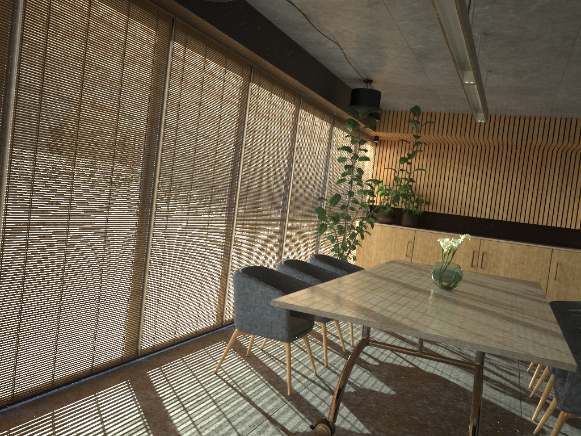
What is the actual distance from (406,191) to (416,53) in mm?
4742

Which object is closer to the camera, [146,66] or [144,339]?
[146,66]

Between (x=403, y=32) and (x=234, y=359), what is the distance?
12.4 feet

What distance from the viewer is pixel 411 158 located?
26.4 feet

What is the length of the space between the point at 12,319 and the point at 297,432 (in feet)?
6.78

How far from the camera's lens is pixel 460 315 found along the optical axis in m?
3.61

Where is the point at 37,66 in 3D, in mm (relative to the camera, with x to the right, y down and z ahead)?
(-1629, -978, 3242)

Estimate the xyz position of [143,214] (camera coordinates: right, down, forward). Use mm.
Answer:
(-1270, -27, 4358)

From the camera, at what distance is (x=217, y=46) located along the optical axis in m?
5.04

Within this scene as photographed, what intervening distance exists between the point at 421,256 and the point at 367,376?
554 centimetres

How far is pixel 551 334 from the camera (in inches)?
132

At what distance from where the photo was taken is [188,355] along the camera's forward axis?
484cm

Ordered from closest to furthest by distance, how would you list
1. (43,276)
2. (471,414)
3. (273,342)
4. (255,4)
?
(471,414)
(43,276)
(255,4)
(273,342)

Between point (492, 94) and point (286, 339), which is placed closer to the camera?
point (286, 339)

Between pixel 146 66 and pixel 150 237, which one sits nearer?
pixel 146 66

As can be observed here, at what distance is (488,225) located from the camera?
10.3 m

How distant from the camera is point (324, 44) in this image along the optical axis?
239 inches

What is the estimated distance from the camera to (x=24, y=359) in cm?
343

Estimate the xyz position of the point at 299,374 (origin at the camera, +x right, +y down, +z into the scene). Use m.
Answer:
(0.09, 1.45, 4.66)

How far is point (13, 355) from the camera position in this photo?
3351 mm

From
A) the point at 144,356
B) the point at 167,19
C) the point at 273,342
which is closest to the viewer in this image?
the point at 167,19

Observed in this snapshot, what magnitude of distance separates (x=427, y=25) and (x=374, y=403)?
3.64 m

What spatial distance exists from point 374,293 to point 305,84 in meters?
3.41
